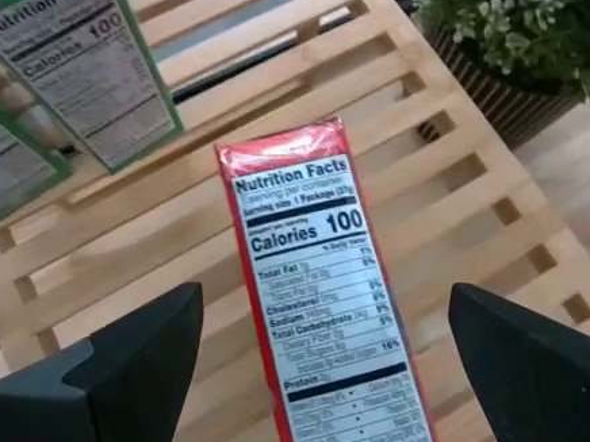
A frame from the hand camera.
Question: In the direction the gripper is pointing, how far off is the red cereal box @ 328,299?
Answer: 15 millimetres or so.

